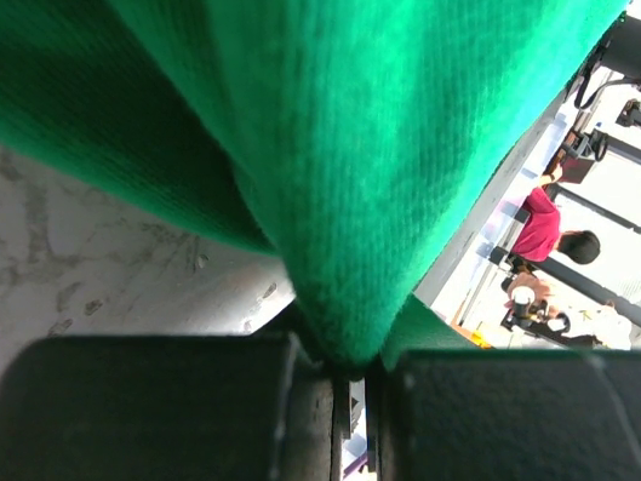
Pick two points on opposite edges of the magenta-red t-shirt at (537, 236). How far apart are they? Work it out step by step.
True size ≈ 37.5 cm
Endpoints: (531, 261), (547, 196)
Size in pixels = √((547 - 531)² + (261 - 196)²) = 67 px
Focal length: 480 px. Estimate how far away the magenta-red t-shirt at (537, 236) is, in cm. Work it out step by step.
Depth = focal length · true size / size in pixels = 480 · 37.5 / 67 = 268.7 cm
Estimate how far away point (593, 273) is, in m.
3.383
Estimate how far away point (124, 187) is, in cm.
6.4
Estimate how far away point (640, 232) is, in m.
3.470
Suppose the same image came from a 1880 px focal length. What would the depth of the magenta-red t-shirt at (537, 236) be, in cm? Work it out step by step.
Depth = focal length · true size / size in pixels = 1880 · 37.5 / 67 = 1052.2 cm
